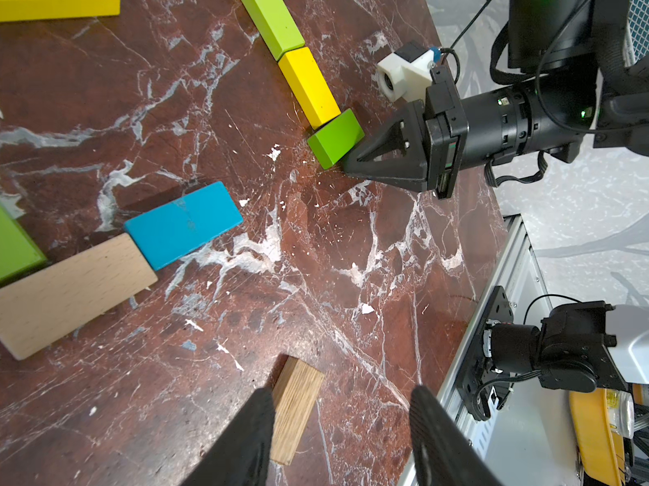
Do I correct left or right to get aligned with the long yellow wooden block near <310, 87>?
left
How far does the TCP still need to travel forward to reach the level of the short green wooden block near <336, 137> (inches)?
approx. 8 in
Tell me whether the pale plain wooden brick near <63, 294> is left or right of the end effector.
left
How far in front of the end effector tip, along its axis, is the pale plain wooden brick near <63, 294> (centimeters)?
approx. 4 cm
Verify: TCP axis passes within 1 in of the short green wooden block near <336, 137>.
no
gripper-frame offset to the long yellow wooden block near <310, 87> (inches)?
1 in left / 4 in up / 9 in forward
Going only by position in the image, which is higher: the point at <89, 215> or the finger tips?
the point at <89, 215>
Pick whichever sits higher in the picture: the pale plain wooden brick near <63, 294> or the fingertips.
the pale plain wooden brick near <63, 294>
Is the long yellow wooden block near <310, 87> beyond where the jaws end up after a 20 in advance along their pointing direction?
no
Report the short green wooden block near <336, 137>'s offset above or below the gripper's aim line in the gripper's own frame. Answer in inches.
2 in up
